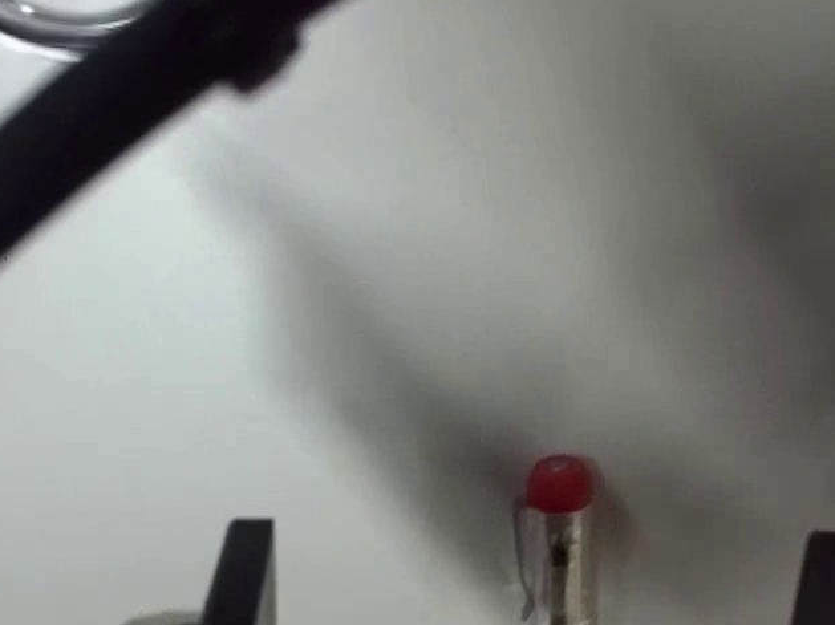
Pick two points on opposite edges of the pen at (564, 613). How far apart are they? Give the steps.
True size ~ 1.9 cm
Edges: (522, 613), (597, 613)
Size in the image = 597 - 522 = 75 px
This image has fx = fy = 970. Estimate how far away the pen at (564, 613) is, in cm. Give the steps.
Distance = focal length * true size / size in the image = 970 * 1.9 / 75 = 24.6 cm
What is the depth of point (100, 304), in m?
0.231
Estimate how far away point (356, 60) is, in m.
0.208
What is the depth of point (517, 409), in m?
0.238
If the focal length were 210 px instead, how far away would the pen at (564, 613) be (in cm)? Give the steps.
Distance = focal length * true size / size in the image = 210 * 1.9 / 75 = 5.3 cm
